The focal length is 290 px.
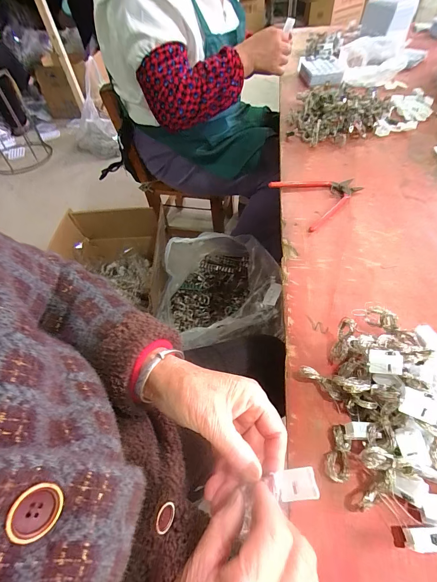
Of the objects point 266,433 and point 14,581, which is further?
point 266,433

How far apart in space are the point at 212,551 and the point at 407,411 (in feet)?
0.591

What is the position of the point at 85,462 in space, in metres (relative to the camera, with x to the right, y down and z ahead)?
(-0.071, 0.092, 0.158)

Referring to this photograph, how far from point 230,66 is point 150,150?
329mm

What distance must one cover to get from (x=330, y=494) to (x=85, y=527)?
0.200 meters

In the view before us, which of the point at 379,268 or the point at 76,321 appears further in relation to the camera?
the point at 379,268

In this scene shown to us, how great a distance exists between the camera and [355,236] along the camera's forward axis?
44.3 cm

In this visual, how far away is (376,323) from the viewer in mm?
331

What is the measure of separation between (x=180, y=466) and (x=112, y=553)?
0.166m

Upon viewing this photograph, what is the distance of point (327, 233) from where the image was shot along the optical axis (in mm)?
451

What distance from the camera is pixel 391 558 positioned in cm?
22.5

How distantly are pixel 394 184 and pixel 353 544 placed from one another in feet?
1.712

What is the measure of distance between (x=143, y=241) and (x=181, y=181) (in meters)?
0.243

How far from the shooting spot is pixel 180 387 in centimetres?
23.8

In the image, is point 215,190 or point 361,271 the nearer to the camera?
point 361,271

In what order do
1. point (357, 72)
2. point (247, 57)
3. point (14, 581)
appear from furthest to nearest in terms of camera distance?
point (357, 72), point (247, 57), point (14, 581)

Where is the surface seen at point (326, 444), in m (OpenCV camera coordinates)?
(0.101, 0.144, 0.275)

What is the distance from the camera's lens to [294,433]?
28.3cm

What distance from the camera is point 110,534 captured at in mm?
154

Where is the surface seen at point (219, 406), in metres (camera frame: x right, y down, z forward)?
(0.000, 0.091, 0.232)

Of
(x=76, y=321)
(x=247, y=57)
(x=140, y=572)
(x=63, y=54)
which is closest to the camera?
(x=140, y=572)

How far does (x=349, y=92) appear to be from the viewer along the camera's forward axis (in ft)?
2.146

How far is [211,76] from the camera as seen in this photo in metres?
0.668
